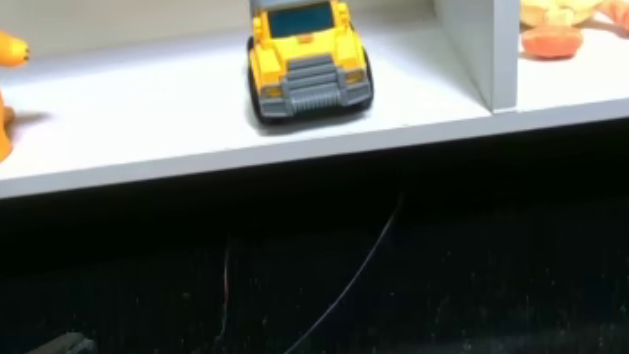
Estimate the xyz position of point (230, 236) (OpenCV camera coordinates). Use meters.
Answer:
(-0.057, 0.041, 0.407)

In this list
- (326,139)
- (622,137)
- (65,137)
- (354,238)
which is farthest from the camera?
(622,137)

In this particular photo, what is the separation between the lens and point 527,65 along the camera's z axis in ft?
1.104

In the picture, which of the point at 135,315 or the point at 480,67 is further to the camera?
the point at 135,315

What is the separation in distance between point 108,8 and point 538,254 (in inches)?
14.22

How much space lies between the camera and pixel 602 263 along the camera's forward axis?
1.086 feet

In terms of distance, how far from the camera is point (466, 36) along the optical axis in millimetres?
336

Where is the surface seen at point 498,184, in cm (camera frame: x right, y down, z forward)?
(13.3, 0.5, 41.5)

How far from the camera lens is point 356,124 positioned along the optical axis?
0.997 feet

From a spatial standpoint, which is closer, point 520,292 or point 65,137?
point 520,292

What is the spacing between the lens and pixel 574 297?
31.2 centimetres

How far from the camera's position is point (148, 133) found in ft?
1.083

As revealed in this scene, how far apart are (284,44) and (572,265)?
20.8cm

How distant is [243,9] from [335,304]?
0.815 feet

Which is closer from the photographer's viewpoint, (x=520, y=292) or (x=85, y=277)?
(x=520, y=292)

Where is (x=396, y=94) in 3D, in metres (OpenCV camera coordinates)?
(0.047, -0.046, 0.328)

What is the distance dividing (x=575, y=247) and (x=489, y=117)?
11.3cm

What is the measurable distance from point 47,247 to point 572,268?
0.357 m

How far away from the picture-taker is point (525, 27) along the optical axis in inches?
14.19

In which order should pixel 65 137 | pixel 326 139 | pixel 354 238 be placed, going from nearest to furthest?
pixel 326 139, pixel 65 137, pixel 354 238

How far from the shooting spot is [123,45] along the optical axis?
1.542 ft

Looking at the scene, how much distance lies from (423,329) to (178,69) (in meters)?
0.240

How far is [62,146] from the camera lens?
332mm
